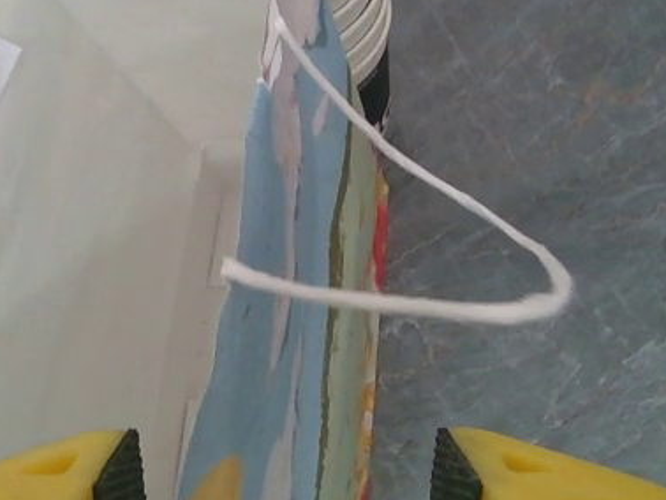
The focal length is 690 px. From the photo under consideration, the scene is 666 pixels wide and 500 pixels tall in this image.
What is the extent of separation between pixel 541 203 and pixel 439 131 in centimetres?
7.8

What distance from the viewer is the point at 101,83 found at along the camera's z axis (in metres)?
0.300

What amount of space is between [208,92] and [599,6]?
26.7cm

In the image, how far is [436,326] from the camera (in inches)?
15.84

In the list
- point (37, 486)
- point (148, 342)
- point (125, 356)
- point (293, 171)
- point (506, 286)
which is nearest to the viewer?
point (37, 486)

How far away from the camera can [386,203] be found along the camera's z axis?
1.379 feet

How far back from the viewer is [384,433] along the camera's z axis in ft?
1.279

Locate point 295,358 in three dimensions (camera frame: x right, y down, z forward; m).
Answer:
(-0.012, 0.034, 0.219)

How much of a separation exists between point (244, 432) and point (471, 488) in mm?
102

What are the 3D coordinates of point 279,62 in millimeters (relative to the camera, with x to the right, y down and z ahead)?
(-14, -47, 171)

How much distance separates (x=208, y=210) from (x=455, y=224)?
0.151 m

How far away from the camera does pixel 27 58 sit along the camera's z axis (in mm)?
248

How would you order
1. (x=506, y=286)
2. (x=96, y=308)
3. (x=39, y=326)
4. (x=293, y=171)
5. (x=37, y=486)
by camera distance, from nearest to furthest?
(x=37, y=486) → (x=293, y=171) → (x=39, y=326) → (x=96, y=308) → (x=506, y=286)

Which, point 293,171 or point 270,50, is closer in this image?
point 270,50

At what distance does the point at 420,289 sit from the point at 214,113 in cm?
15.7

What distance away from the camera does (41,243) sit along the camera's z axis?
0.266 metres

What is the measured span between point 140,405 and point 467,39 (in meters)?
0.308

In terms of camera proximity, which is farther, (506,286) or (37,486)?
(506,286)

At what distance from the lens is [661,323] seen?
0.381 meters

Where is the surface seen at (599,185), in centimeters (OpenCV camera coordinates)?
(15.5, -3.8, 41.0)

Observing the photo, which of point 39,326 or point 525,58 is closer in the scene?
point 39,326

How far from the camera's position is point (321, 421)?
10.60 inches

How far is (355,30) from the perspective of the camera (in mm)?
311
